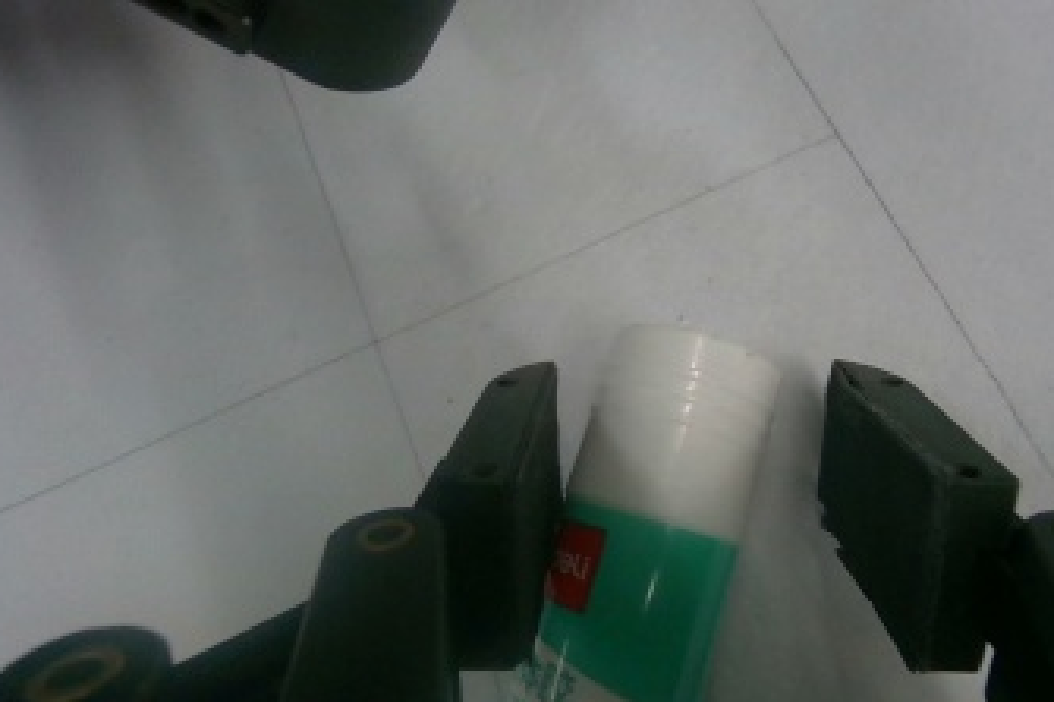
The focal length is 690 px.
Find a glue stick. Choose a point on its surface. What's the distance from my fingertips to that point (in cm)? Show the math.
Where the fingertips would meet: pixel (685, 417), depth ≈ 11.2 cm
Glue stick: pixel (659, 533), depth ≈ 8.4 cm
Forward = object depth - fingertip depth = 8.4 - 11.2 = -2.8 cm
Right of the fingertips ≈ -0.5 cm
Down from the fingertips ≈ 1.3 cm
Total distance = sqrt(forward^2 + right^2 + down^2) = sqrt((-2.8)^2 + (-0.5)^2 + 1.3^2) = 3.1 cm
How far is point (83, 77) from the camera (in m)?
0.140
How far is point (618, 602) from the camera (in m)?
0.082
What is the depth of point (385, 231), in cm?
12.7
